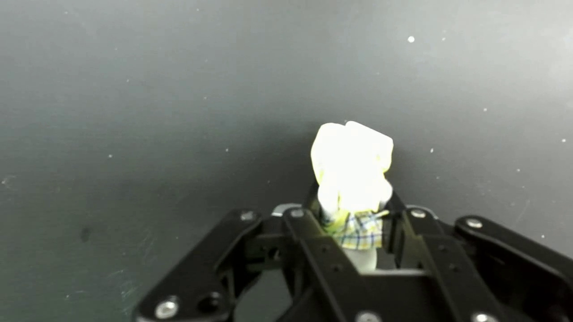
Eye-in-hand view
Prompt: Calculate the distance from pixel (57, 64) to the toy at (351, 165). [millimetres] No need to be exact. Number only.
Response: 165

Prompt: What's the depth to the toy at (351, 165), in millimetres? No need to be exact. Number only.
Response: 156

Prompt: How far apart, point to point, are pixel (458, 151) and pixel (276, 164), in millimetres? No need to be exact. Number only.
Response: 103

